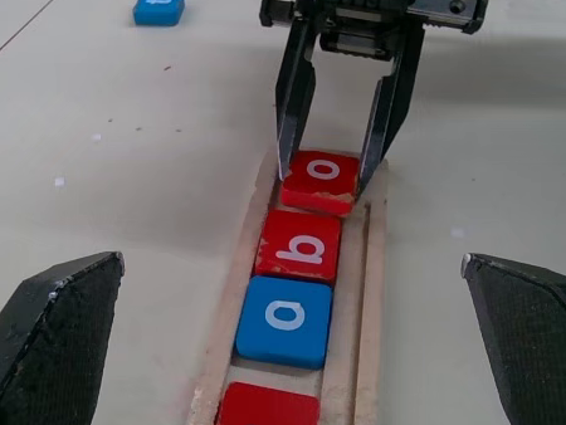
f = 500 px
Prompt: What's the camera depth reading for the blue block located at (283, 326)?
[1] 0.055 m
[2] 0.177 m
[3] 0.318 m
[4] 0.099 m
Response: [2] 0.177 m

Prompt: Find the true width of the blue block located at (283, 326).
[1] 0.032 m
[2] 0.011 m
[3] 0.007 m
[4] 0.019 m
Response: [1] 0.032 m

